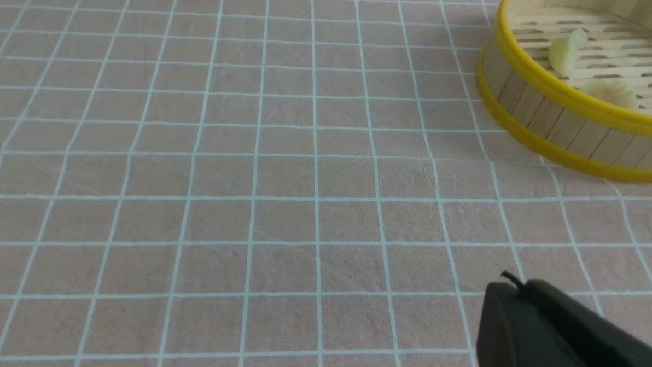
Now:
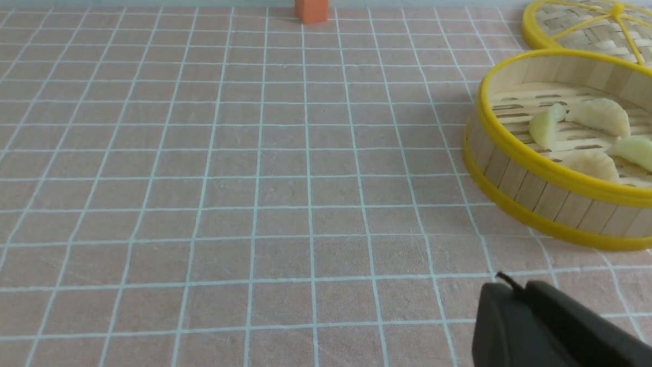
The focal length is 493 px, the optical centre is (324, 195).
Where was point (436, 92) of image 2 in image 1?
[452, 14]
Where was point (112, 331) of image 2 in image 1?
[112, 241]
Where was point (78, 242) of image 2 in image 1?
[75, 151]
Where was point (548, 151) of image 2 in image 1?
[566, 78]
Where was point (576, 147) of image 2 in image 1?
[595, 76]
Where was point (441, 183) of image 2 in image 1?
[452, 108]
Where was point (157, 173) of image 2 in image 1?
[156, 86]
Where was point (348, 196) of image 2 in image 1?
[355, 118]
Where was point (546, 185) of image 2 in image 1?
[562, 111]
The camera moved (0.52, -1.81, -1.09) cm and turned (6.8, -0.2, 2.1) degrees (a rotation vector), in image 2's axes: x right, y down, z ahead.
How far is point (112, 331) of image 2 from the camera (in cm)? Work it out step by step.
Match in image 1: (112, 241)
Lens distortion: small
Corrected for the turn = (112, 241) rotated by (-6.8, 0.2, -2.1) degrees = (113, 309)
Shift in y = 309 - 331 = -22 px
Pixels from centre = 309 - 195 = 114 px
Depth = (focal length × move down - pixels from centre × move ahead) / shift = (493 × (-1.81) - 114 × (-1.09)) / (-22) = (-892.33 - (-124.26)) / (-22) = -768.07 / (-22) = 34.9 cm
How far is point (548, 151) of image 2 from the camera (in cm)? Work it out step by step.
Match in image 1: (566, 78)
Lens distortion: small
Corrected for the turn = (566, 78) rotated by (-6.8, 0.2, -2.1) degrees = (560, 130)
Shift in y = 130 - 151 = -21 px
Pixels from centre = 130 - 195 = -65 px
Depth = (focal length × move down - pixels from centre × move ahead) / shift = (493 × (-1.81) - (-65) × (-1.09)) / (-21) = (-892.33 - 70.85) / (-21) = -963.18 / (-21) = 45.9 cm
